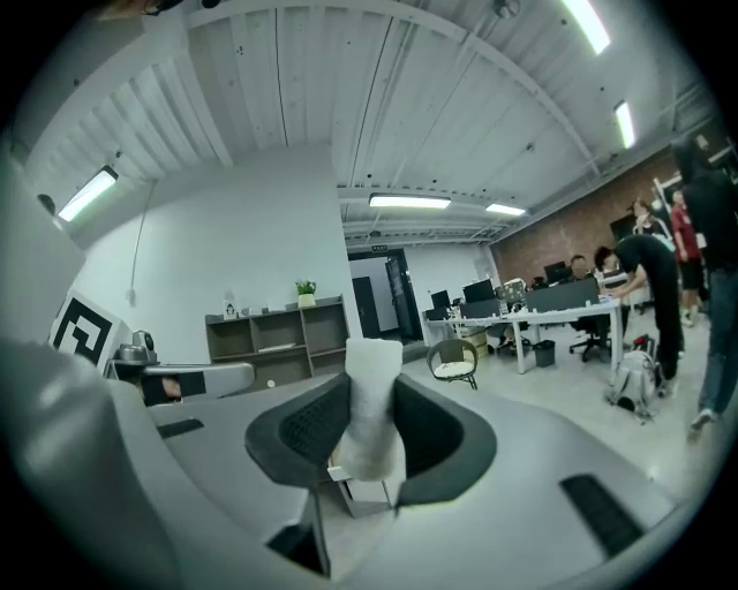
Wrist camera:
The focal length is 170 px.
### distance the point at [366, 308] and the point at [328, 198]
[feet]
Estimated: 10 feet.

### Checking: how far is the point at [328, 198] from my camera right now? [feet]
Somewhere near 4 feet.

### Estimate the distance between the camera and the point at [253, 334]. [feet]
The point at [253, 334] sits about 3 feet away.

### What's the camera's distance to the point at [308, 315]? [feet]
I'd say 4 feet.

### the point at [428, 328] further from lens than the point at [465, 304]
Yes

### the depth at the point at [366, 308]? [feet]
Roughly 13 feet from the viewpoint.

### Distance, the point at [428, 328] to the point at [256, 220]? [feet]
It comes to 13 feet.

